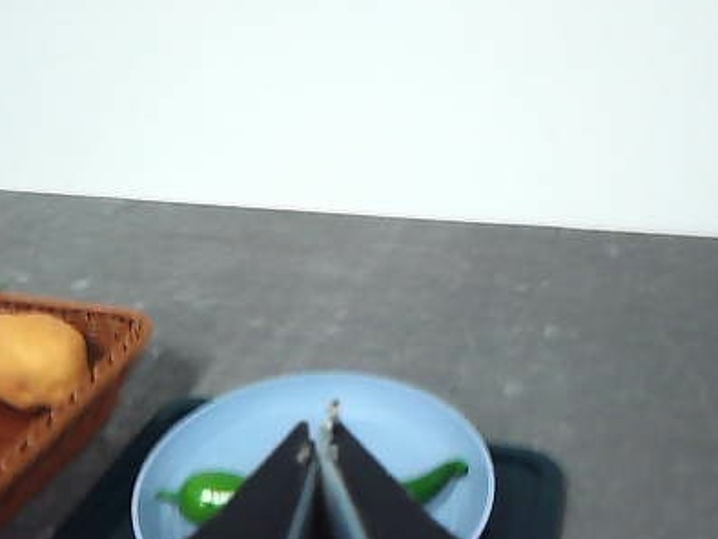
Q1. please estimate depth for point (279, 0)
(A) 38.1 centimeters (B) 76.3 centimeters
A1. (B) 76.3 centimeters

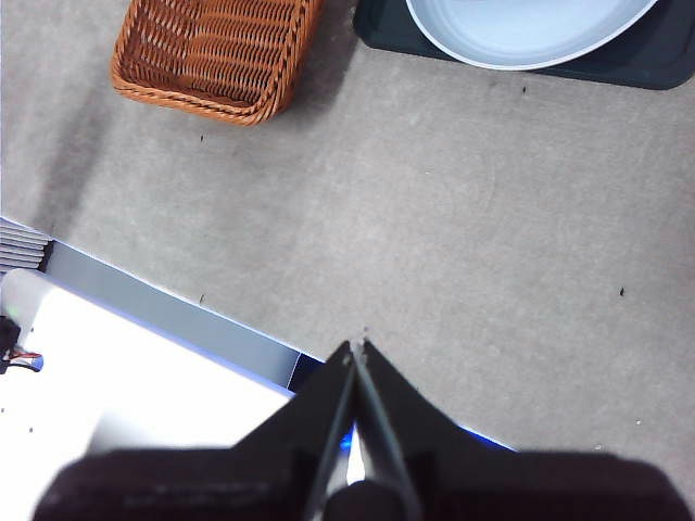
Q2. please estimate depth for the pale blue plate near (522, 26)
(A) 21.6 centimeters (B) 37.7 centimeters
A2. (B) 37.7 centimeters

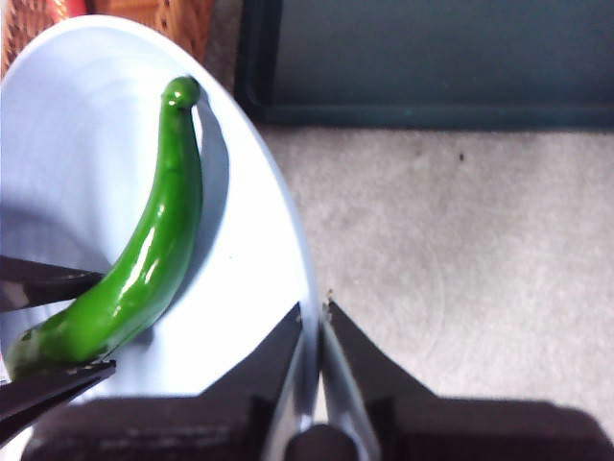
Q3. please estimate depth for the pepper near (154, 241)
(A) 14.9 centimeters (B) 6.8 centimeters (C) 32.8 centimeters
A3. (A) 14.9 centimeters

